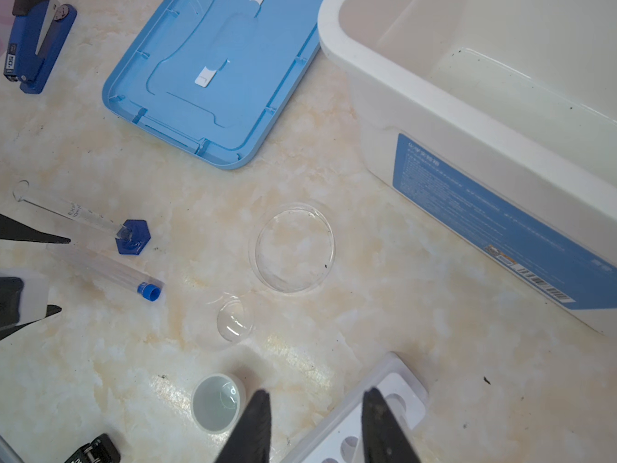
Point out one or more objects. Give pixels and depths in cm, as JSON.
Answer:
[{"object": "rack", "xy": [399, 380], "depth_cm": 23.7}]

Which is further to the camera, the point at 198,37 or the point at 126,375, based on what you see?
the point at 198,37

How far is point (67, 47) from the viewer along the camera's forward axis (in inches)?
18.80

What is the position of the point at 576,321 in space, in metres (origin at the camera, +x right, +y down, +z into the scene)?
(0.238, 0.075, 0.269)

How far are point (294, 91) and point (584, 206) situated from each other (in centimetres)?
32.6

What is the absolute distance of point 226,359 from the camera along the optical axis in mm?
311

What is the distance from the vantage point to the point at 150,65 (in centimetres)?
42.9

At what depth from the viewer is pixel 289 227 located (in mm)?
338

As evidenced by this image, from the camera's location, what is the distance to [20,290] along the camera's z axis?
205mm

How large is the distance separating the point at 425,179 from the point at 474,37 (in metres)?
0.208

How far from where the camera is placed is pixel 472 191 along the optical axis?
0.694 ft

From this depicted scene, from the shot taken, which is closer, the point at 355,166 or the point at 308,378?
the point at 308,378

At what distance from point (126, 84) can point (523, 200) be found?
0.483 metres

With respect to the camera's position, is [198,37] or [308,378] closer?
[308,378]

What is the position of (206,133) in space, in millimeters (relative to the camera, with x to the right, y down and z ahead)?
(-126, -113, 383)

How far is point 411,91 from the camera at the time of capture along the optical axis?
16.1 cm

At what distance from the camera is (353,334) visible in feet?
0.977

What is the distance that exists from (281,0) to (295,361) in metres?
0.435
